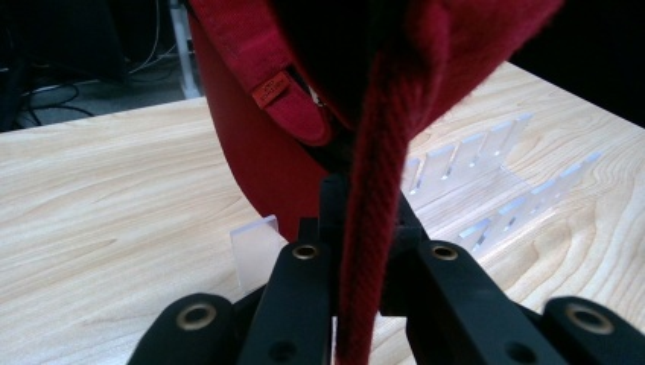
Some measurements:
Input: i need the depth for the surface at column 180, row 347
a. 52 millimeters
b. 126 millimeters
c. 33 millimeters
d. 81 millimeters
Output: a
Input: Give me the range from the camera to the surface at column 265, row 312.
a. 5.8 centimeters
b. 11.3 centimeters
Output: a
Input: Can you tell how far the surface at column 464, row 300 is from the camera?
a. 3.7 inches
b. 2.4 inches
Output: b
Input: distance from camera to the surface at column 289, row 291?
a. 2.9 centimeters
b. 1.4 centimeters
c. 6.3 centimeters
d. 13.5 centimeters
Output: c
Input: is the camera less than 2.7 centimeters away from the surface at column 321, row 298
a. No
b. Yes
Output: a
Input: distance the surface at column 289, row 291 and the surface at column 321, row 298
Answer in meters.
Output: 0.006 meters
